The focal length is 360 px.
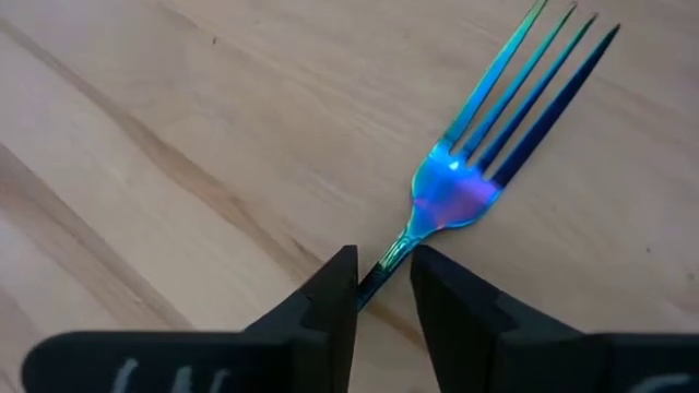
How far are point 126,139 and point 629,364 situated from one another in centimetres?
16.0

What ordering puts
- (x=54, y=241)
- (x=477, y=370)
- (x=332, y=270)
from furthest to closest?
1. (x=54, y=241)
2. (x=332, y=270)
3. (x=477, y=370)

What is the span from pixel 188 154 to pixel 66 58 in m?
0.077

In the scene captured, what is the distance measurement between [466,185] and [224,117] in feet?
0.291

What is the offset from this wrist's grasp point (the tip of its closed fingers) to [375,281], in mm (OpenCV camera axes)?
(-3, 7, 1)

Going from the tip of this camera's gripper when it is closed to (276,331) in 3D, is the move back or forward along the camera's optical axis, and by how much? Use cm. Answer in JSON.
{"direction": "back", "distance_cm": 5.2}

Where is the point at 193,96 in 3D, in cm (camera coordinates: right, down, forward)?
(-6.0, -3.8, 13.3)

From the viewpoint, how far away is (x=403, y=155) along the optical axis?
0.114 metres

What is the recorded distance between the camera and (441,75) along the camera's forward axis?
4.51 inches

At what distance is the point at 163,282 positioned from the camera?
126mm

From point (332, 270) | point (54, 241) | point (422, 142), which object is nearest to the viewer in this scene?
point (332, 270)

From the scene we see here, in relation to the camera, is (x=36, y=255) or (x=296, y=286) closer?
(x=296, y=286)

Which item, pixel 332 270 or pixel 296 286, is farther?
pixel 296 286

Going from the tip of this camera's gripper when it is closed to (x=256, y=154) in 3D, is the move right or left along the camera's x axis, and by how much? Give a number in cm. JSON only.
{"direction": "left", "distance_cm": 4.4}

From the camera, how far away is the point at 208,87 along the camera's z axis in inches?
5.21

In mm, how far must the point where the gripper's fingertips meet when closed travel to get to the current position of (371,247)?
6

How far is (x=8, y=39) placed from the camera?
6.18 inches

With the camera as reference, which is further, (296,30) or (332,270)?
(296,30)

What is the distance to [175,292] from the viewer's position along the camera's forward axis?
0.409 feet

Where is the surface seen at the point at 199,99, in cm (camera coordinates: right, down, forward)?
(-5.7, -3.7, 13.3)

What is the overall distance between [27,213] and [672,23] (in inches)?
9.32

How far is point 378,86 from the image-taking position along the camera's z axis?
0.389 ft

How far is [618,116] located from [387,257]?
0.080 meters

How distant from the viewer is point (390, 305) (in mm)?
109

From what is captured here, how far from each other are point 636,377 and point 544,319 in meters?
0.027

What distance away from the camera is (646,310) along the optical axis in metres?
0.095

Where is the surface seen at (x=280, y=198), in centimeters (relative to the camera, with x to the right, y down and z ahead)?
(-2.4, 0.0, 12.1)
